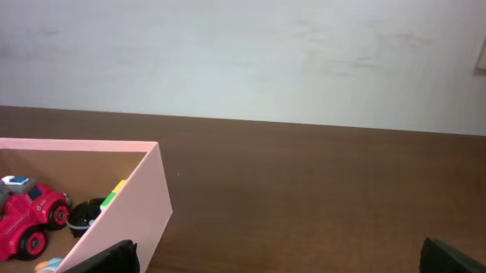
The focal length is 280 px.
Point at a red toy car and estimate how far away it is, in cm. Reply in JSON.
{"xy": [35, 205], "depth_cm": 29.7}
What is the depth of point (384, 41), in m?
0.52
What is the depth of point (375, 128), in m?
0.60
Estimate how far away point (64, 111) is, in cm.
64.4
